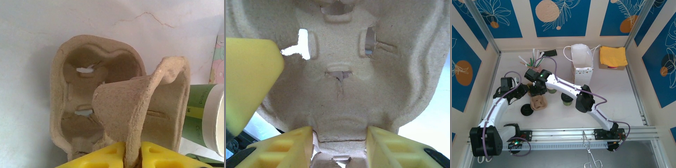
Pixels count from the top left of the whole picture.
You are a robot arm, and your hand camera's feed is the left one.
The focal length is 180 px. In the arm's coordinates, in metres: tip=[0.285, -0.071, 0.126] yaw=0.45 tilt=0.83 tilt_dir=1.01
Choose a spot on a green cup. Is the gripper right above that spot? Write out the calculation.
Green cup: pixel (200, 112)
Spot straight below the gripper: (59, 118)
Error right in the picture ≈ 0.119 m
Error up in the picture ≈ 0.000 m
Picture right, in the arm's axes = (cos(yaw), sin(yaw)) = (cos(0.45), sin(0.45)) = (0.900, 0.435)
Picture up, in the arm's axes = (-sin(yaw), cos(yaw)) = (-0.435, 0.900)
Move = error right · picture right + error up · picture up = 0.119 · (0.900, 0.435) + 0.000 · (-0.435, 0.900) = (0.107, 0.052) m
New position = tip + move = (0.285, -0.071) + (0.107, 0.052) = (0.392, -0.019) m
Distance to move = √(0.107² + 0.052²) = 0.119 m
Lined up (within 0.02 m)? 0.119 ≥ 0.02, so no
